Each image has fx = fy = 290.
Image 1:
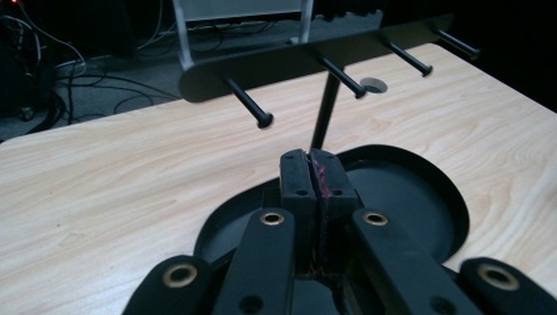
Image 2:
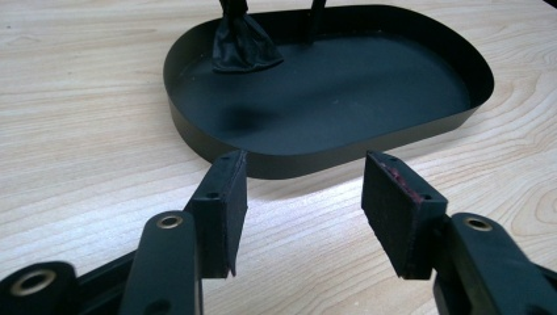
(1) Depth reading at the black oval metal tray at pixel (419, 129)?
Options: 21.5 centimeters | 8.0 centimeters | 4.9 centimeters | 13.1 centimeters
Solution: 21.5 centimeters
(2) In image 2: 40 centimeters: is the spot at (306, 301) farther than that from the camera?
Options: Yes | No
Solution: No
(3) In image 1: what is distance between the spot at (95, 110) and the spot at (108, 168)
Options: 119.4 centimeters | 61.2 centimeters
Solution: 119.4 centimeters
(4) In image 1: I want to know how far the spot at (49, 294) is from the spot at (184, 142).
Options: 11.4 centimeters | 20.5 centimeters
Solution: 20.5 centimeters
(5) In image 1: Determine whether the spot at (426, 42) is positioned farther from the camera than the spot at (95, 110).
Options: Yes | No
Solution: No
